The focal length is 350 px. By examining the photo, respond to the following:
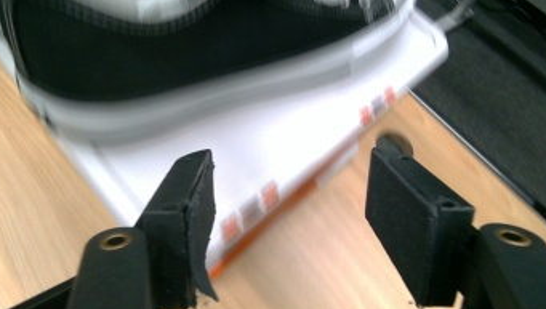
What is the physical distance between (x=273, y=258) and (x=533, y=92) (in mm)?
1737

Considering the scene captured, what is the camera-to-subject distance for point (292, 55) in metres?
0.210

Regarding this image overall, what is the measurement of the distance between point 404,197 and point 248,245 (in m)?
0.272

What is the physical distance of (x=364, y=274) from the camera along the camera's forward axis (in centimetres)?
35.0

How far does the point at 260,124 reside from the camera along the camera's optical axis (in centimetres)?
19.5

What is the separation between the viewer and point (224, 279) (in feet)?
1.046

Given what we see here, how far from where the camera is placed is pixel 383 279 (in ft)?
1.154

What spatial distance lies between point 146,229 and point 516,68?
1973 millimetres

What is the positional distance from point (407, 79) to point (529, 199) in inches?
53.97

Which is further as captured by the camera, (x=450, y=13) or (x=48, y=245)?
(x=450, y=13)

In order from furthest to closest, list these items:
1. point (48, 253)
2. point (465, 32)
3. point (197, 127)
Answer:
point (465, 32)
point (48, 253)
point (197, 127)

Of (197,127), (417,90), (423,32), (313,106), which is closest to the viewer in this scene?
(197,127)

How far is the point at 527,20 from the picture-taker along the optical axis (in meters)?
1.802

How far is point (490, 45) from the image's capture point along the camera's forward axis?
1657 mm

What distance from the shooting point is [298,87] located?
213mm

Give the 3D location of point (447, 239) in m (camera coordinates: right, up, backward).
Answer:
(0.036, -0.017, -0.072)

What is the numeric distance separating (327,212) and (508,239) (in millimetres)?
306

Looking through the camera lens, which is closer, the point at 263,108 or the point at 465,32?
the point at 263,108

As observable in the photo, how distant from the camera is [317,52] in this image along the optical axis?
0.214 metres

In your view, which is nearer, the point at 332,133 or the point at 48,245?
the point at 332,133

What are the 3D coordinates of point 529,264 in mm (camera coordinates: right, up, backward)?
(43, -18, -59)

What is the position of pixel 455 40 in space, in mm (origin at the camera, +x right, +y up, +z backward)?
(842, 526, -1619)

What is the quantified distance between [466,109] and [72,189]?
4.928 feet
